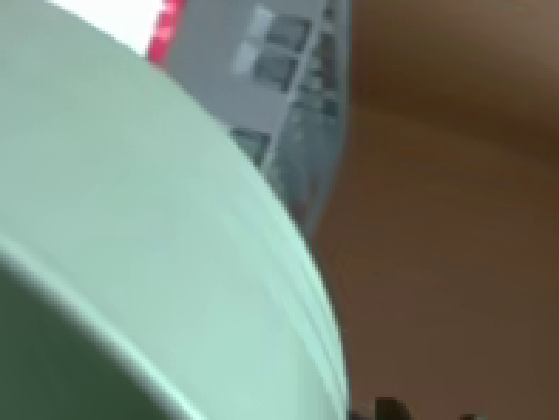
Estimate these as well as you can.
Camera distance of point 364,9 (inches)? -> 38.9
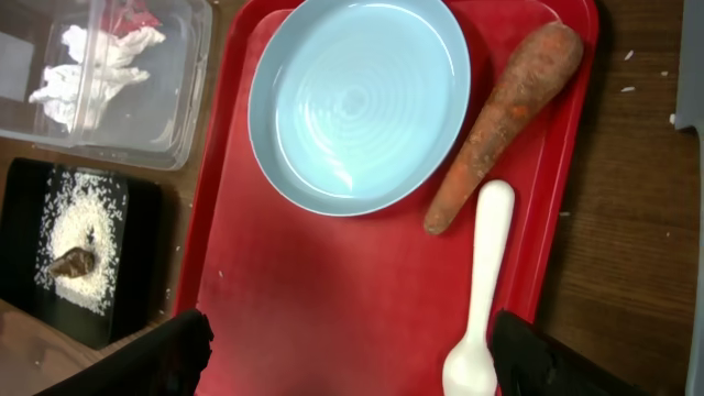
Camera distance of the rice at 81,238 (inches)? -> 17.5
